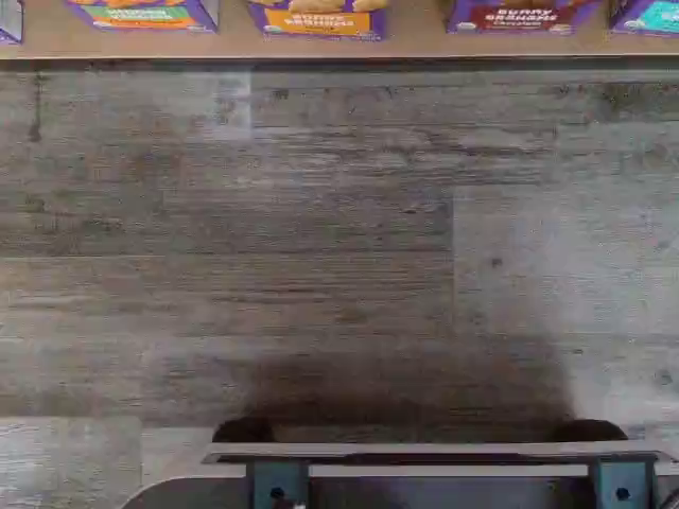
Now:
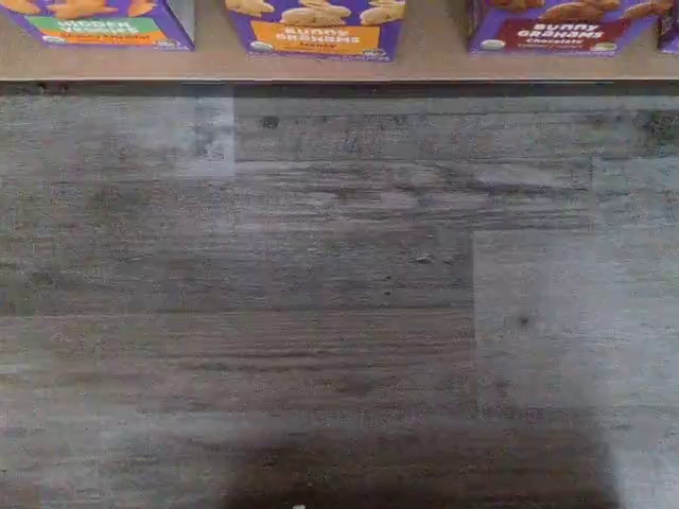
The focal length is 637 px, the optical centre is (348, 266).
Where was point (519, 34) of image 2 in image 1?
[486, 18]
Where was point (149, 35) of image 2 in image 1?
[181, 20]
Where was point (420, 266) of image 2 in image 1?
[407, 216]
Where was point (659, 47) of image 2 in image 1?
[609, 27]
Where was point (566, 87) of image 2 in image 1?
[533, 62]
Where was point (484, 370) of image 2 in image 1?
[460, 303]
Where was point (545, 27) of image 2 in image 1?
[507, 11]
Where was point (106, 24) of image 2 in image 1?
[147, 12]
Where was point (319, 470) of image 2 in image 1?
[322, 385]
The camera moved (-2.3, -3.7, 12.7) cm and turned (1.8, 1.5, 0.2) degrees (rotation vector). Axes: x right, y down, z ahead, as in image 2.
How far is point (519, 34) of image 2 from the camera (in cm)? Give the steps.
Match in image 1: (486, 18)
Lens distortion: small
With the camera's turn undone = (486, 18) rotated by (-1.8, -1.5, -0.2) degrees = (466, 42)
Shift in x = 466 - 519 = -53 px
Pixels from centre = 466 - 348 = 118 px
Depth = (focal length * move right - pixels from centre * move ahead) / shift = (637 * (-2.3) - 118 * 12.7) / (-53) = (-1465.1 - 1498.6) / (-53) = -2963.7 / (-53) = 55.9 cm
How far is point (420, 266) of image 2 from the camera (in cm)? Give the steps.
Match in image 1: (407, 216)
Lens distortion: small
With the camera's turn undone = (407, 216) rotated by (-1.8, -1.5, -0.2) degrees = (390, 236)
Shift in x = 390 - 420 = -30 px
Pixels from centre = 390 - 348 = 42 px
Depth = (focal length * move right - pixels from centre * move ahead) / shift = (637 * (-2.3) - 42 * 12.7) / (-30) = (-1465.1 - 533.4) / (-30) = -1998.5 / (-30) = 66.6 cm
